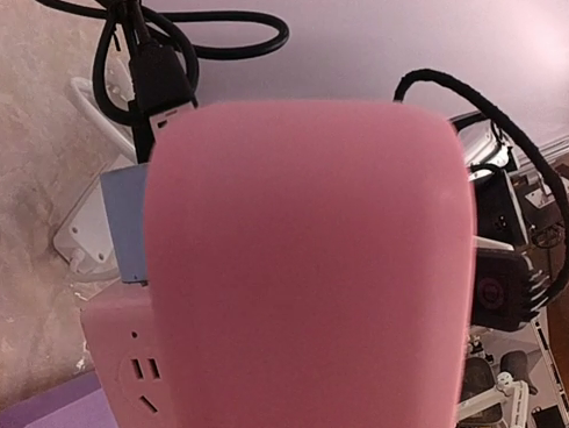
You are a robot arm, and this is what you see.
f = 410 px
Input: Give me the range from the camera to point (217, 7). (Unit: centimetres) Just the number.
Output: 65.2
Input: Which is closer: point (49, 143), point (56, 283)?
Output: point (56, 283)
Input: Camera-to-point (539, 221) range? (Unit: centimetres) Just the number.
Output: 74.8
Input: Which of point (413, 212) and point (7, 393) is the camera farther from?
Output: point (7, 393)
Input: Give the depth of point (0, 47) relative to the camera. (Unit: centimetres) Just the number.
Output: 35.5
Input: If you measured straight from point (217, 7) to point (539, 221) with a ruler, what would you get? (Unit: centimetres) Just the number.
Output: 75.7
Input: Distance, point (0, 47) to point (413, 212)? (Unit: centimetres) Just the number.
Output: 49.2
